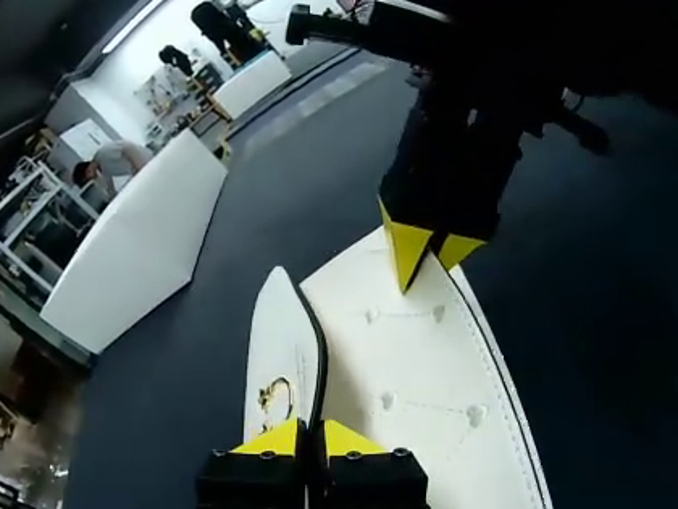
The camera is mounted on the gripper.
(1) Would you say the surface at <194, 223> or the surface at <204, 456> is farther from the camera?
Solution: That's the surface at <194, 223>.
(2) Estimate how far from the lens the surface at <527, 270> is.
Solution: Estimated at 19.6 cm.
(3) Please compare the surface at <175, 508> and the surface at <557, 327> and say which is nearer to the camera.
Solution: Going with the surface at <557, 327>.
